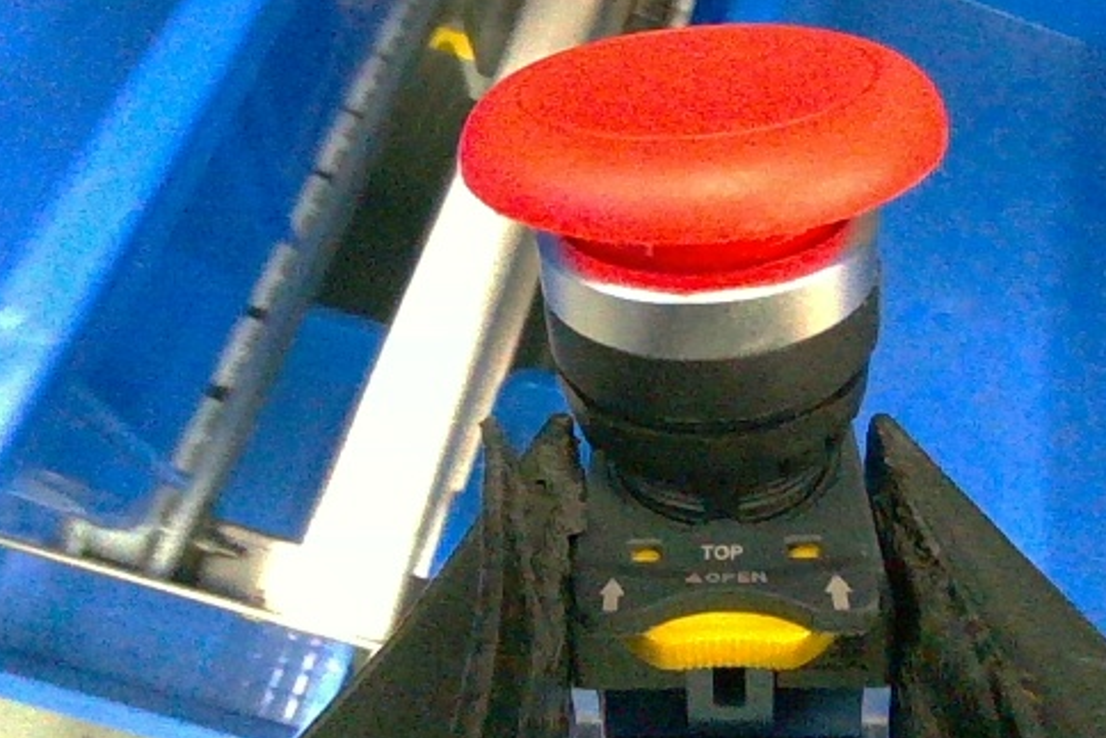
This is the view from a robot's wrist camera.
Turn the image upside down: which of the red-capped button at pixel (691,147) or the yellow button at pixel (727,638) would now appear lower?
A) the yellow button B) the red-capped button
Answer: B
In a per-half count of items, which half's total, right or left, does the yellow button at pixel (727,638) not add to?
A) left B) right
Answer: A
